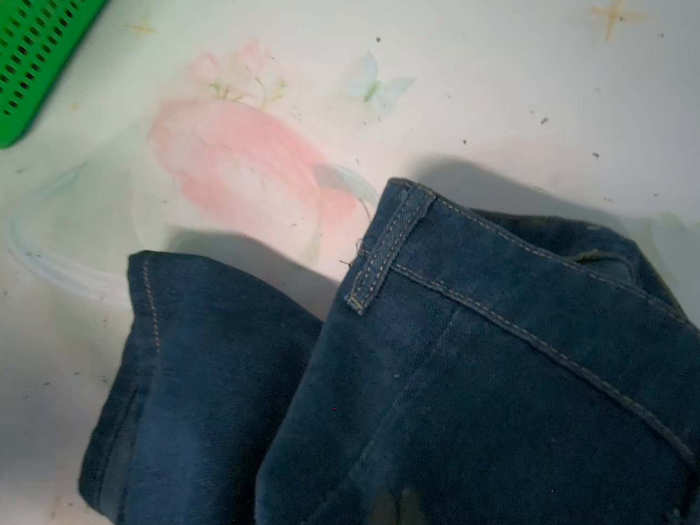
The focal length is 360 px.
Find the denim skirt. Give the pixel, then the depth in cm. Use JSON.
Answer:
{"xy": [483, 406], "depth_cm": 12.7}

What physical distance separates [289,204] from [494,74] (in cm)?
14.8

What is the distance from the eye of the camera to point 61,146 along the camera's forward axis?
0.989 feet

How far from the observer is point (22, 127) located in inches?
12.12

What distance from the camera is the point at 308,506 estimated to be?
124 mm

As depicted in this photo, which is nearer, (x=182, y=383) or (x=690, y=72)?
(x=182, y=383)

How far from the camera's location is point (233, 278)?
19.7 centimetres

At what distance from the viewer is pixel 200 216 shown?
0.254m

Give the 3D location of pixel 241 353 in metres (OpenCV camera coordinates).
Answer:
(-0.048, 0.040, 0.171)

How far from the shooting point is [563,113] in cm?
20.8

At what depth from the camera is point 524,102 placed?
0.216m

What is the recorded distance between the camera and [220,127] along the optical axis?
26.8cm

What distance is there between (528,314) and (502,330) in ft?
0.039

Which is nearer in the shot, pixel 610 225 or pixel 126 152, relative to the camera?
pixel 610 225

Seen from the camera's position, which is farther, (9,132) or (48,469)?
(9,132)

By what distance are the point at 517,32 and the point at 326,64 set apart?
0.406ft

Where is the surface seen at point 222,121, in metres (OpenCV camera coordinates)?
(-0.085, -0.089, 0.269)

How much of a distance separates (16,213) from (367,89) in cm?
26.9
